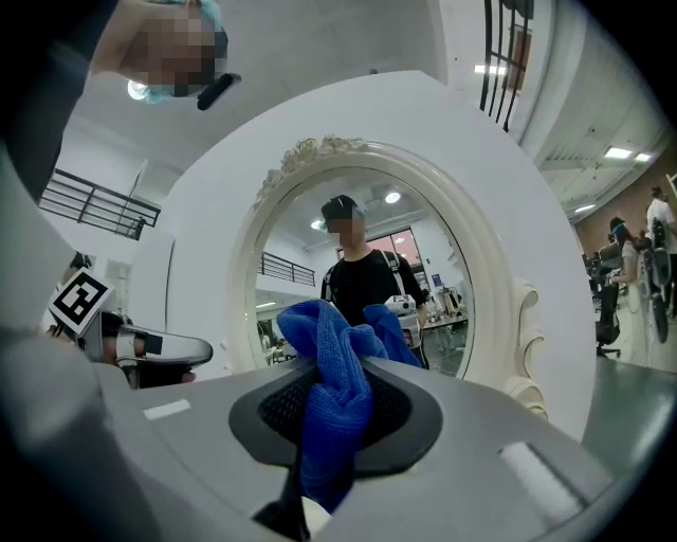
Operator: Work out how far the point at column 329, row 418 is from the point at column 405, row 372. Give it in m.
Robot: 0.037m or so.
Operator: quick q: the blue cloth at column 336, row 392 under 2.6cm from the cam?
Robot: Nope.
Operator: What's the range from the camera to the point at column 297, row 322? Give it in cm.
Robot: I'd say 9.4cm.
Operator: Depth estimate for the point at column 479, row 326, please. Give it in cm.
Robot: It's about 16.9cm away.
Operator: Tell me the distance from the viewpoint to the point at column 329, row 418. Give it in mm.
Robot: Looks like 52mm.
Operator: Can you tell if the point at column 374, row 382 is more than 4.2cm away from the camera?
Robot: Yep.
